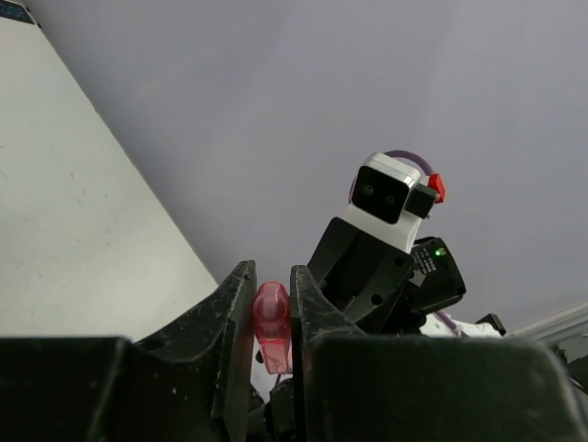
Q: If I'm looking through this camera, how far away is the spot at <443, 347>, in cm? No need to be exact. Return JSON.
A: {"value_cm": 3}
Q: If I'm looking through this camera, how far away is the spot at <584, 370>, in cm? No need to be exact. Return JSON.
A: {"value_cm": 75}
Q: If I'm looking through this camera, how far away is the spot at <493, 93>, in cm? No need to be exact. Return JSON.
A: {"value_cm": 65}
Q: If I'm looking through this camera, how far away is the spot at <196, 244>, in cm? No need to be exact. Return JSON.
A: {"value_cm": 81}
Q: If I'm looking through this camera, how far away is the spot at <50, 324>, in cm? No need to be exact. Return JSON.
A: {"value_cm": 41}
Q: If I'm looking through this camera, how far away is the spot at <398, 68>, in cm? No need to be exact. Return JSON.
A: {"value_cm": 66}
